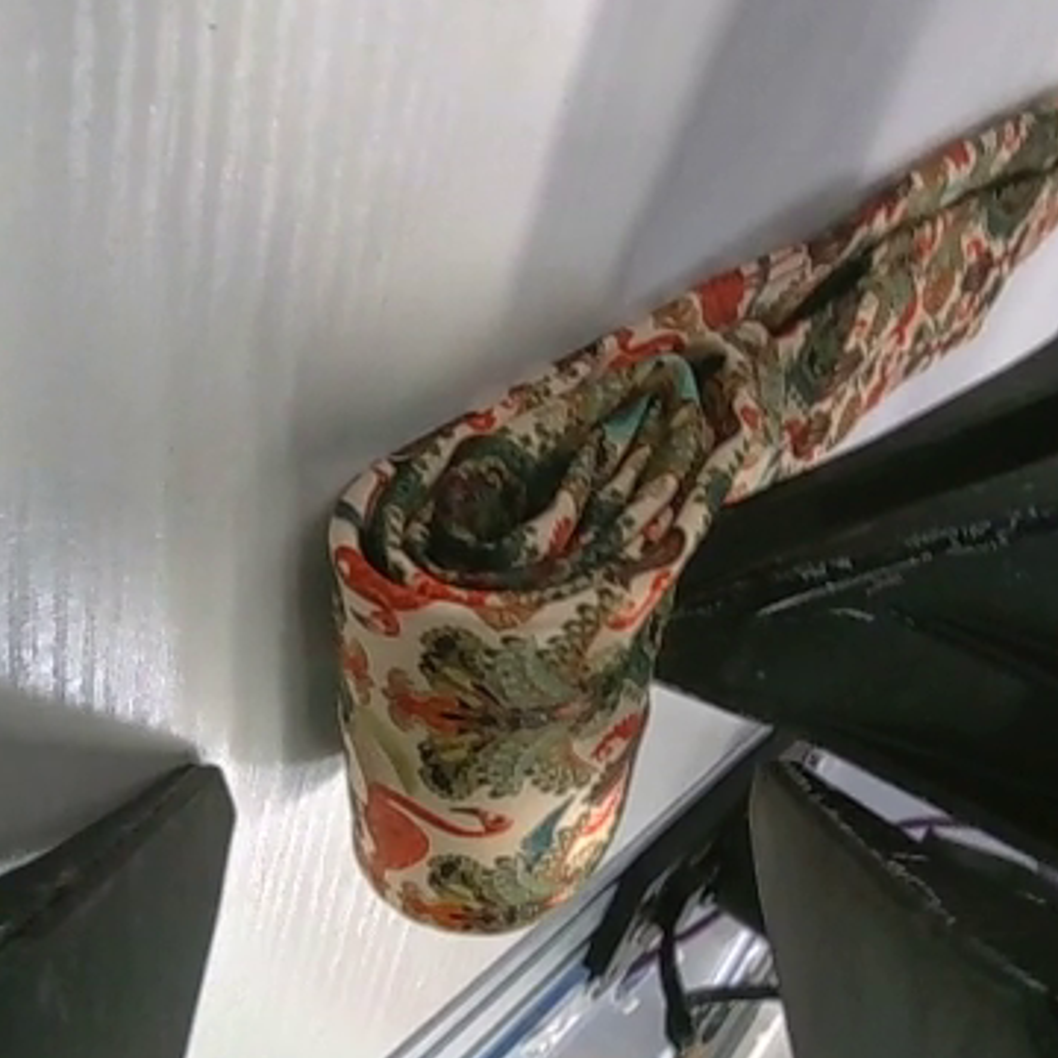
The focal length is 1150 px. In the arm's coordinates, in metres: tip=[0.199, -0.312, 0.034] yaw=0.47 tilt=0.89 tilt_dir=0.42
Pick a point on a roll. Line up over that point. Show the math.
Roll: pixel (492, 648)
Going straight down, the gripper lands at: (472, 763)
Error right in the picture ≈ 0.002 m
Error up in the picture ≈ 0.026 m
Picture right, in the arm's axes = (cos(yaw), sin(yaw)) = (cos(0.47), sin(0.47)) = (0.892, 0.453)
Picture up, in the arm's axes = (-sin(yaw), cos(yaw)) = (-0.453, 0.892)
Move = error right · picture right + error up · picture up = 0.002 · (0.892, 0.453) + 0.026 · (-0.453, 0.892) = (-0.010, 0.024) m
Goal = tip + move = (0.199, -0.312) + (-0.010, 0.024) = (0.189, -0.288) m
Distance to move = √((-0.010)² + 0.024²) = 0.026 m
Already lined up (within 0.02 m)? 0.026 ≥ 0.02, so no
